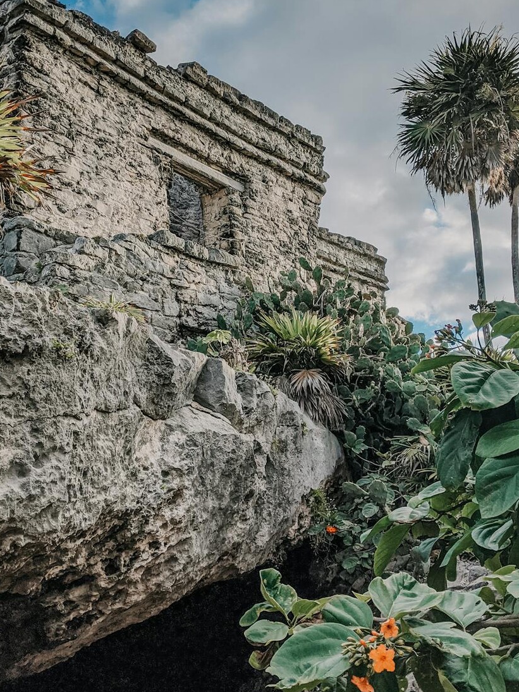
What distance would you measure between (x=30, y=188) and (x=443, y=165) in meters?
12.4

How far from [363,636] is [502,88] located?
47.9ft

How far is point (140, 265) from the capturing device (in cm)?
544

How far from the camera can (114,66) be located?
6632mm

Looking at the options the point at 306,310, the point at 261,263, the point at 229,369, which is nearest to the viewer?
the point at 229,369

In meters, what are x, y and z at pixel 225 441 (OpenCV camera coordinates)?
(-0.19, 0.53, 3.64)

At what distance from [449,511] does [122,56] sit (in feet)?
20.5

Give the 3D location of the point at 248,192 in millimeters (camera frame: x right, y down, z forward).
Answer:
(-144, -1954, 7997)

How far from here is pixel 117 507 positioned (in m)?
3.06

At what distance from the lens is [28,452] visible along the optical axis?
270cm

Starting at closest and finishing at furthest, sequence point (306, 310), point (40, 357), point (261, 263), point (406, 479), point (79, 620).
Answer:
point (40, 357) → point (79, 620) → point (406, 479) → point (306, 310) → point (261, 263)

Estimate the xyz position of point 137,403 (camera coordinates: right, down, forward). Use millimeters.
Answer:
(-605, 282, 3192)

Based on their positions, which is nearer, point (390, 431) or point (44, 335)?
point (44, 335)

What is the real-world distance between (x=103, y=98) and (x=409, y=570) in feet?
17.5

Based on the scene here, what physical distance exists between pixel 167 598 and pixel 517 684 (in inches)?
99.5

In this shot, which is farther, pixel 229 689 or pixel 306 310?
pixel 306 310

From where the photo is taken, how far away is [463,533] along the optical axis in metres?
2.04

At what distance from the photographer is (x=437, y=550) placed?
391cm

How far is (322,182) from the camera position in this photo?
896 cm

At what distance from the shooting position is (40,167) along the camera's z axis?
5827mm

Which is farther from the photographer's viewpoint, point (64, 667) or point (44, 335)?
point (64, 667)

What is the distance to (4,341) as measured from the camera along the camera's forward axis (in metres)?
2.64

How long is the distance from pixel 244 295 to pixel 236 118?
9.04 feet
